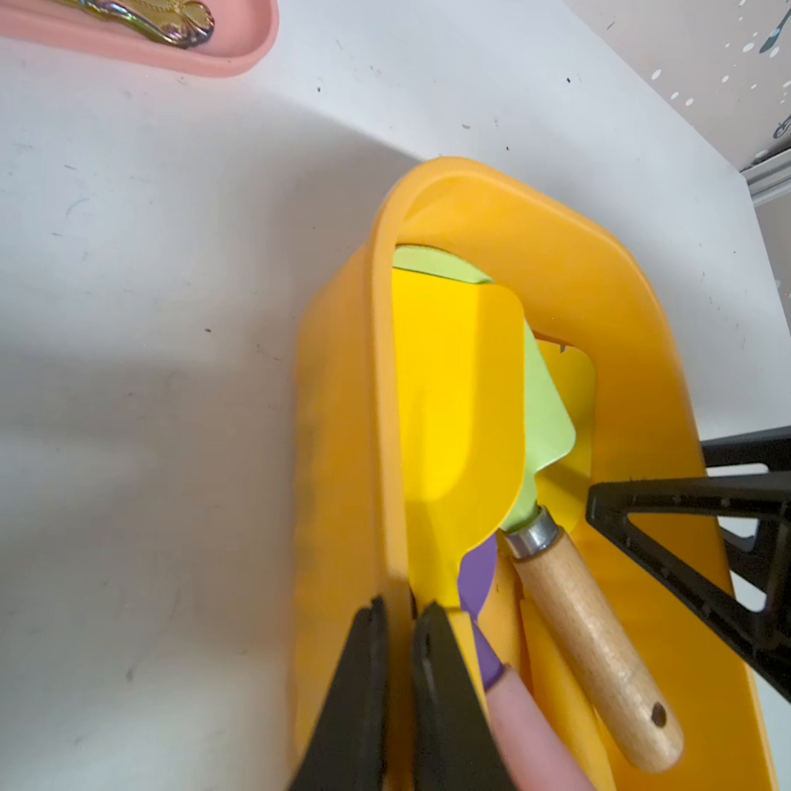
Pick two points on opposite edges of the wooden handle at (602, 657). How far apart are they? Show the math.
True span ≈ 2.1 cm
Opposite edges: (576, 673), (630, 641)
Span in the image = √((630 − 576)² + (673 − 641)²) = 63 px
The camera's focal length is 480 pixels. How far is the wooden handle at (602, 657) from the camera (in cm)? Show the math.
Distance = focal length × true span ÷ span in the image = 480 × 2.1 ÷ 63 = 16.0 cm
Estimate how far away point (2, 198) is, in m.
0.12
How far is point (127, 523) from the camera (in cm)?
12.4
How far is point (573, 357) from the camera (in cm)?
21.0
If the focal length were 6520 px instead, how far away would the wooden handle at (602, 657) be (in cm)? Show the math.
Distance = focal length × true span ÷ span in the image = 6520 × 2.1 ÷ 63 = 217.3 cm
